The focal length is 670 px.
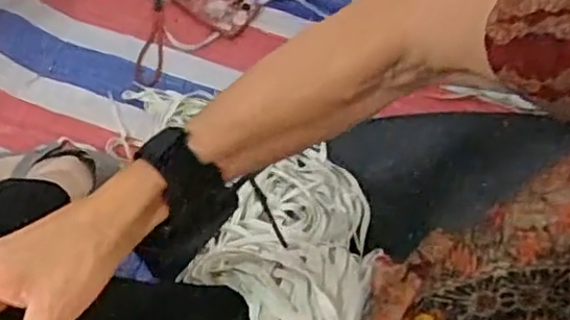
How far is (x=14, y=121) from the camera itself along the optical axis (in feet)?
2.54

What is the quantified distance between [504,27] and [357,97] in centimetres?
9.1

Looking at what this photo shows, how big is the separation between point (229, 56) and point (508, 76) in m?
0.61

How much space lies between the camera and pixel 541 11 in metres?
0.30

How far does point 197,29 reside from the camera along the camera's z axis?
0.91m

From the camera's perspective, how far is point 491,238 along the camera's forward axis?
0.998ft

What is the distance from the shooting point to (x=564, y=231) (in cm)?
28.8

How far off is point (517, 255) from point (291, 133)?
131mm

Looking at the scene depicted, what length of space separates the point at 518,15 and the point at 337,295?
19.7 centimetres

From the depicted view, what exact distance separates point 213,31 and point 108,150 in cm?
23.7

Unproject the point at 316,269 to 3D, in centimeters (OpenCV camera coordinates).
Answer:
(1.7, 7.0, 44.9)

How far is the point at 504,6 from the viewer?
0.32 m

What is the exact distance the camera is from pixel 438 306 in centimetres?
32.3

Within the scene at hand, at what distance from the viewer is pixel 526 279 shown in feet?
0.99

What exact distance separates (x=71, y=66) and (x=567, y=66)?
659 millimetres

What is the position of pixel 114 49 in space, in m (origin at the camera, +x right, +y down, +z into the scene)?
(-0.234, -0.152, 0.886)

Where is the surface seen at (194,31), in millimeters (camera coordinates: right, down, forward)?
(-125, -176, 905)

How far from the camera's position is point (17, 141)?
0.77m
